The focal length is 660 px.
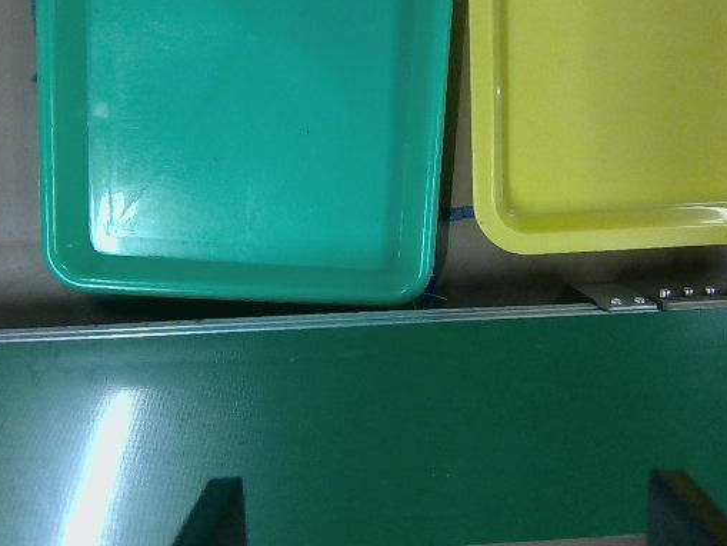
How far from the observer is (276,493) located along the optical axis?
0.420 meters

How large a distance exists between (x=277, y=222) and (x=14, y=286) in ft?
0.605

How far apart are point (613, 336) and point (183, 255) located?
0.284 m

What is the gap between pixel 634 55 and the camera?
0.428 metres

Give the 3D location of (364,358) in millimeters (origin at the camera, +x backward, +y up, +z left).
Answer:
(-402, -51, -1)

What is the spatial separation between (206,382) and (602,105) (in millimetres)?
311

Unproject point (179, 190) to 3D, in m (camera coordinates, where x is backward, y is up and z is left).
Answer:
(-0.447, 0.055, 0.123)

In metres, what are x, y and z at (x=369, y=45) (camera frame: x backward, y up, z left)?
(-0.427, 0.148, -0.004)

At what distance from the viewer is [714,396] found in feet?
1.331

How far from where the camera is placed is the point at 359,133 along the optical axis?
0.439 metres

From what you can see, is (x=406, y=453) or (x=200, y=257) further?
(x=200, y=257)

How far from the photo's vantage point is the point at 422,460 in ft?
1.361

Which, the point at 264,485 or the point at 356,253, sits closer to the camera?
the point at 264,485

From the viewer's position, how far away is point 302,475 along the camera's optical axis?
417 millimetres

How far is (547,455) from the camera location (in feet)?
1.357

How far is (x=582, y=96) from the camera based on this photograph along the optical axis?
1.422 feet

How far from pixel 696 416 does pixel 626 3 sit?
268 mm

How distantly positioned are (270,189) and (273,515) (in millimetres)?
208

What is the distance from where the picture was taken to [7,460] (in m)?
0.416

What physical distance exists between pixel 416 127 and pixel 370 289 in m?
0.110
